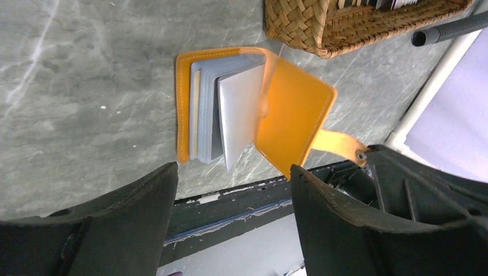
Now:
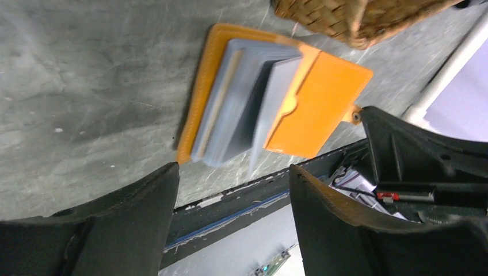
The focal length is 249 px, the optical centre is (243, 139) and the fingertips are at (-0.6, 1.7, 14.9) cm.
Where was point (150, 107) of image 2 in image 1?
[169, 98]
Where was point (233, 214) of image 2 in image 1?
[228, 218]
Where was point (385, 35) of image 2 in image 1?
[344, 50]
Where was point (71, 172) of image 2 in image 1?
[104, 145]
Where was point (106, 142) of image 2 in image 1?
[133, 123]
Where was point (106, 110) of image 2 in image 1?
[138, 96]
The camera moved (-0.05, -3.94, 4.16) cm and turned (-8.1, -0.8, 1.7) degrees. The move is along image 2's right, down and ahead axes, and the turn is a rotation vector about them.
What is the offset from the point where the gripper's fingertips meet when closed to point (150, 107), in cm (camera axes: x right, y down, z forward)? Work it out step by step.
Match in image 1: (169, 98)
Lens distortion: small
Corrected for the turn = (169, 98) rotated by (8.1, 0.8, -1.7) degrees = (169, 63)
Parallax in y = 63 − 107 = -44 px
Pixels from centre = 63 − 139 = -76 px
Depth = (focal length × move down − pixels from centre × move ahead) ÷ parallax = (249 × (-3.94) − (-76) × 4.16) ÷ (-44) = (-981.06 − (-316.16)) ÷ (-44) = -664.9 ÷ (-44) = 15.1 cm
Right of the camera = (x − centre x) × depth ÷ focal length = (150 − 243) × 15.1 ÷ 249 = -5.6 cm
Down from the camera = (y − centre y) × depth ÷ focal length = (107 − 139) × 15.1 ÷ 249 = -1.9 cm
From the fingertips = (right, down, depth) − fingertips = (-5.6, -1.9, 15.1) − (-0.6, 1.7, 14.9) = (-5.0, -3.6, 0.2) cm
Between the fingers? no
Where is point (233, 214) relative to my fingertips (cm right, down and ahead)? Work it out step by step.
Match in image 1: (228, 218)
Lens distortion: small
Corrected for the turn = (228, 218) rotated by (8.1, 0.8, -1.7) degrees = (234, 181)
Parallax in y = 181 − 214 = -33 px
Pixels from centre = 181 − 139 = 42 px
Depth = (focal length × move down − pixels from centre × move ahead) ÷ parallax = (249 × (-3.94) − 42 × 4.16) ÷ (-33) = (-981.06 − 174.72) ÷ (-33) = -1155.78 ÷ (-33) = 35.0 cm
Right of the camera = (x − centre x) × depth ÷ focal length = (233 − 243) × 35.0 ÷ 249 = -1.4 cm
Down from the camera = (y − centre y) × depth ÷ focal length = (214 − 139) × 35.0 ÷ 249 = 10.5 cm
From the fingertips = (right, down, depth) − fingertips = (-1.4, 10.5, 35.0) − (-0.6, 1.7, 14.9) = (-0.8, 8.8, 20.1) cm
Between the fingers? no
